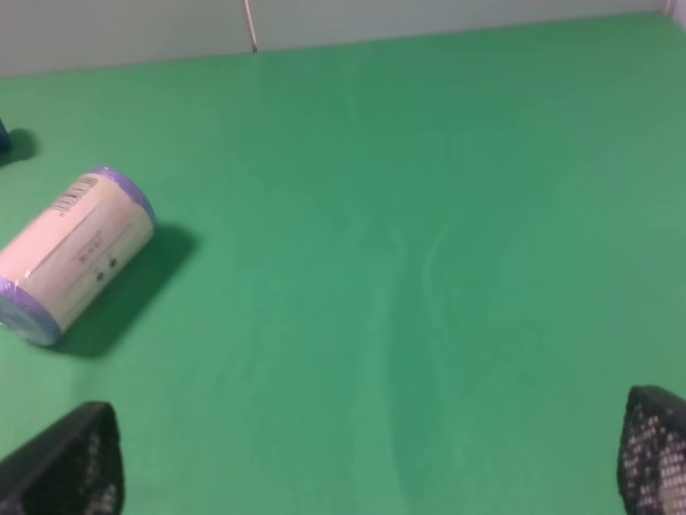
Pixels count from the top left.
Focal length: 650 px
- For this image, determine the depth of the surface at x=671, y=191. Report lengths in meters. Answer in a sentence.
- From where the picture was taken, the surface at x=671, y=191 is about 0.488 meters away.
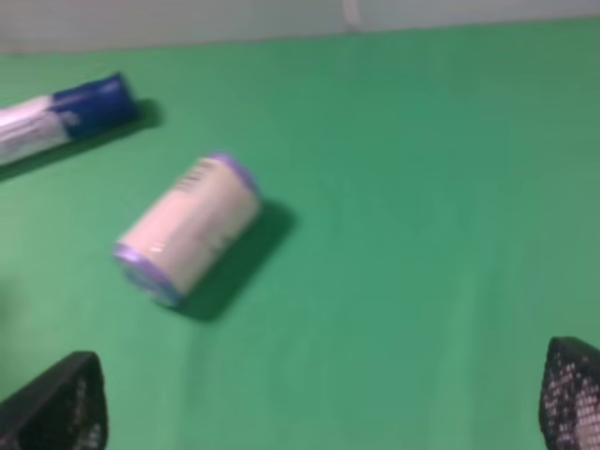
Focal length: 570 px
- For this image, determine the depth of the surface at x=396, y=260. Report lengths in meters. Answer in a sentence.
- From where the picture was taken, the surface at x=396, y=260 is about 0.431 meters away.
